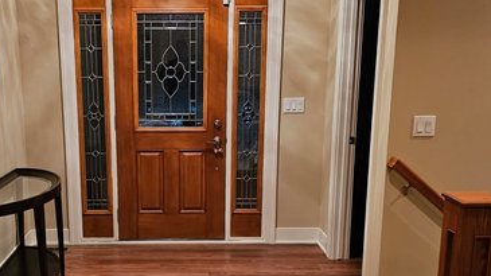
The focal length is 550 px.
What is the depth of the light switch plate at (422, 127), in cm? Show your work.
Opposite edges: (412, 126), (436, 126)
Physical size ≈ 13.6 cm
Size in pixels = 436 − 412 = 24 px
Depth = focal length × physical size / size in pixels = 550 × 13.6 / 24 = 311.7 cm
